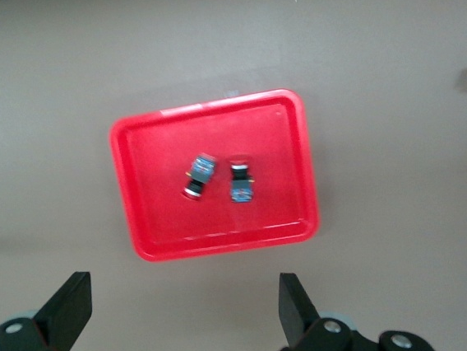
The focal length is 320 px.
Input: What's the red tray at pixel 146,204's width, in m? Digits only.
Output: 0.330
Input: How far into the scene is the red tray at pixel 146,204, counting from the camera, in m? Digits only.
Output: 0.587
